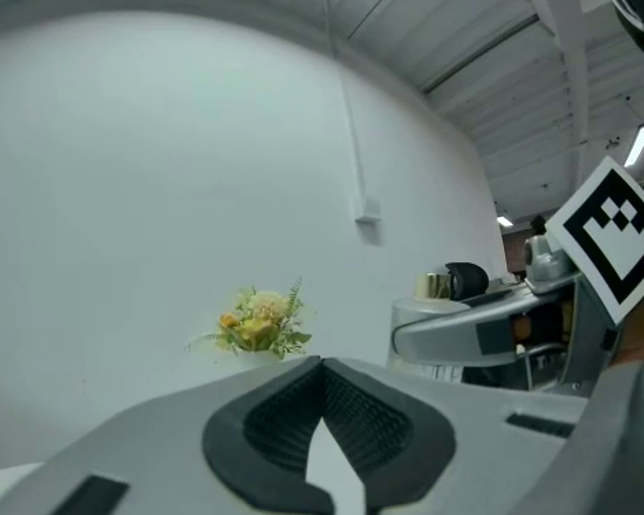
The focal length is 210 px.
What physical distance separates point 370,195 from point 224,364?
2.129 ft

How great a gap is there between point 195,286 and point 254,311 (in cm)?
20.6

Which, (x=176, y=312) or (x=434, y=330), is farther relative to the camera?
(x=176, y=312)

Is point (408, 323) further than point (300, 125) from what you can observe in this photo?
No

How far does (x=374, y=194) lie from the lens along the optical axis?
762 mm

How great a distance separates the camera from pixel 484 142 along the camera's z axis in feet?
6.759

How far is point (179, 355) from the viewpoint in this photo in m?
0.366

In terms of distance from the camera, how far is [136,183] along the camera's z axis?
374 mm

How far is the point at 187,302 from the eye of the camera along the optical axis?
39.7 centimetres

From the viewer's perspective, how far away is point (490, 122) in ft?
5.665

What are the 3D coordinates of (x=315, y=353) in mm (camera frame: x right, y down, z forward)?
(-18, 256, 520)

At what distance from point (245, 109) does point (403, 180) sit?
71.6 centimetres

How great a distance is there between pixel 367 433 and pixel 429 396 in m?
0.030

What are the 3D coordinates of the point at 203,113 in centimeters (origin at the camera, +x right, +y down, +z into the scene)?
(-34.1, -41.9, 48.2)

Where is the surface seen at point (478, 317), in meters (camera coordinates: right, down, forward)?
(0.086, 0.033, 0.096)

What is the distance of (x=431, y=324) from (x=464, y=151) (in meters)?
2.338

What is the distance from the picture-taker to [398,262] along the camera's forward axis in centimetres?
75.9

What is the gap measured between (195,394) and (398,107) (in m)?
1.519

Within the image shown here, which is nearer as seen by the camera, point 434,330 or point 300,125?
point 434,330

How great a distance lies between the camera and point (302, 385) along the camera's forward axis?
0.086 m

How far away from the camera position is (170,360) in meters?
0.355

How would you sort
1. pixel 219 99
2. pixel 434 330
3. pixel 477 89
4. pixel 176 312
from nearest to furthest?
pixel 434 330 < pixel 176 312 < pixel 219 99 < pixel 477 89

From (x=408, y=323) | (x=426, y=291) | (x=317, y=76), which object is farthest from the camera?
(x=317, y=76)
